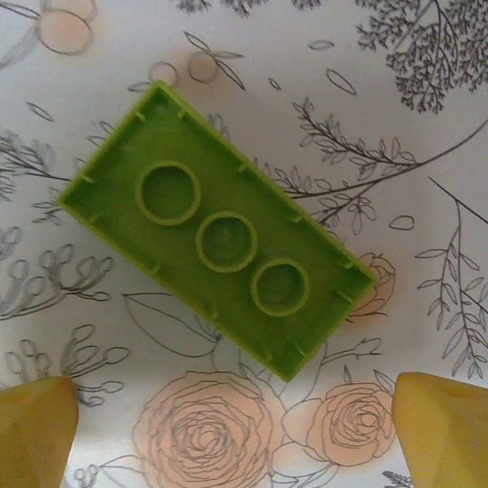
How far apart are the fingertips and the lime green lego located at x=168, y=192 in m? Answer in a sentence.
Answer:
That's about 0.049 m.
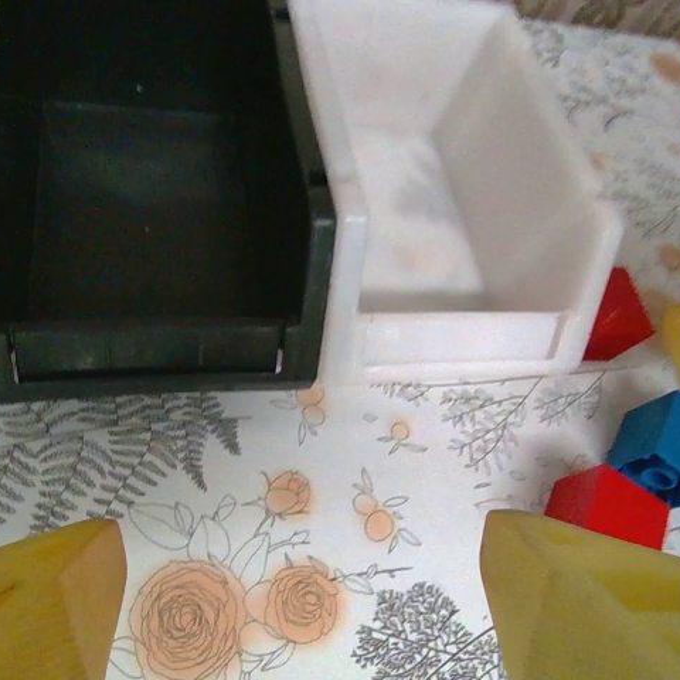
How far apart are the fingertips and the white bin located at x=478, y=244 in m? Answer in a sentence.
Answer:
That's about 0.234 m.
